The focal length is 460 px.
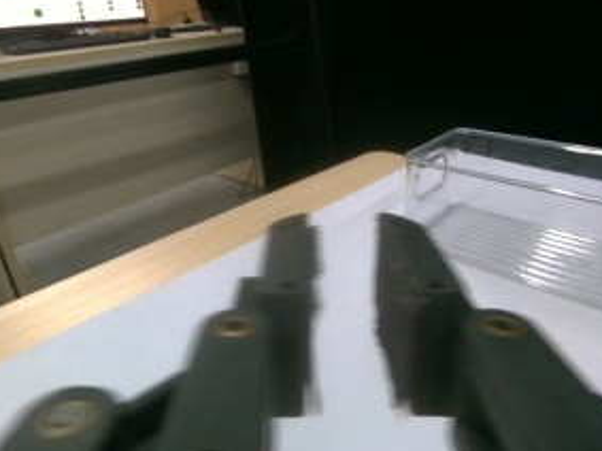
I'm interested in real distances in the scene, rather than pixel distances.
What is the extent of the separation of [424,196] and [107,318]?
239mm

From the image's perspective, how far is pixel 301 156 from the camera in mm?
1491

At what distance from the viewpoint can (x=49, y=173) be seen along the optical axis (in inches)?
51.63

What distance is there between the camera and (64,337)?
11.21 inches

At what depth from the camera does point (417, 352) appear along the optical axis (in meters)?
0.08

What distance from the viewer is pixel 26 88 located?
2.823 feet

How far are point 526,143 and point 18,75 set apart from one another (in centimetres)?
88.7

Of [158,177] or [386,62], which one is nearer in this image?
[386,62]

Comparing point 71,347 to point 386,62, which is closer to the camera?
point 71,347

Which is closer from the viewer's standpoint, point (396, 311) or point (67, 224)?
point (396, 311)

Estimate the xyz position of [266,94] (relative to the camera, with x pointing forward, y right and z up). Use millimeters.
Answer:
(1329, -98, 376)

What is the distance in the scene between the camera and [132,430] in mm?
65

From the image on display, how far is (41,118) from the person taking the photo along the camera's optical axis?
1.25m

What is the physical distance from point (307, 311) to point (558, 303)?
0.902 ft

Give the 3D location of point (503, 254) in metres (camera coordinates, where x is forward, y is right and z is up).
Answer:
(0.324, 0.142, -0.020)

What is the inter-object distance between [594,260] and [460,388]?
0.26 m

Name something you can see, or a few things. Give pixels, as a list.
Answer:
- clear bin [594,226]

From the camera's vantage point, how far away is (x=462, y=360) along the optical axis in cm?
7.4
